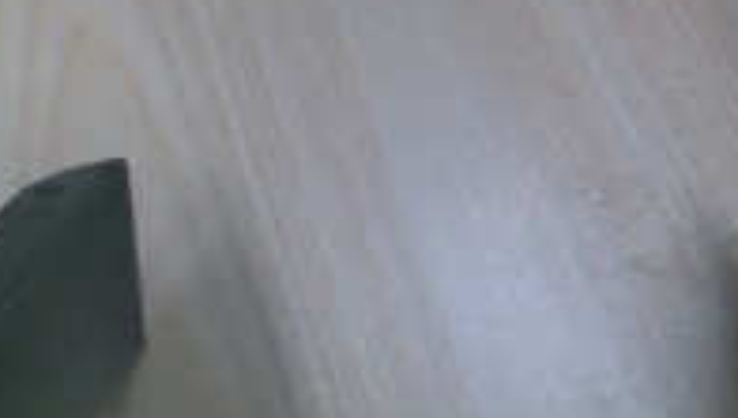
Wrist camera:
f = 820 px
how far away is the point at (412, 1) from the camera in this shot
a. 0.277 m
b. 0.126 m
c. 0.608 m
b
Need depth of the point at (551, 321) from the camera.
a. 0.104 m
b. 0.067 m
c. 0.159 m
a
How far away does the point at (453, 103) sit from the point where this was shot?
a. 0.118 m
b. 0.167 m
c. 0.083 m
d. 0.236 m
a
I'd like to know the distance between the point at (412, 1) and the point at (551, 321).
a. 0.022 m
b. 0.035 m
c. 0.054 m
c
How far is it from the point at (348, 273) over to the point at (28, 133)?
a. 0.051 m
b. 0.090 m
a
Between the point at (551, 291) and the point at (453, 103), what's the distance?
0.031 m
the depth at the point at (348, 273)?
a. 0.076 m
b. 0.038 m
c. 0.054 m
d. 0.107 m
d
